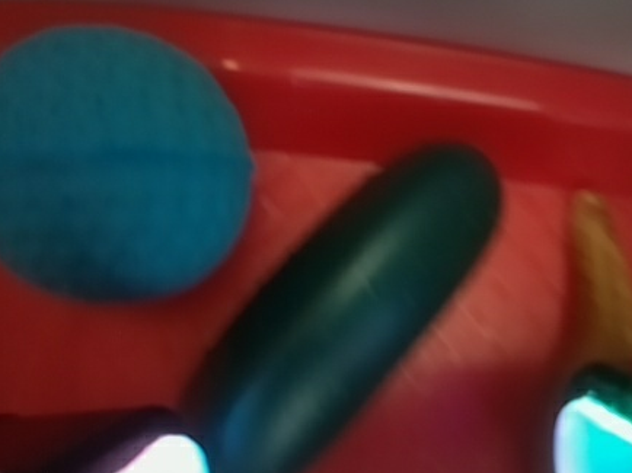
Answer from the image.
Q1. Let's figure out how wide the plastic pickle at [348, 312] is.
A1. Around 2.2 centimetres

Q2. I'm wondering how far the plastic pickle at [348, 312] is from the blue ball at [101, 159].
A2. Around 3.7 centimetres

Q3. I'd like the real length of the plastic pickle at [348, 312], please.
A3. Around 6.3 centimetres

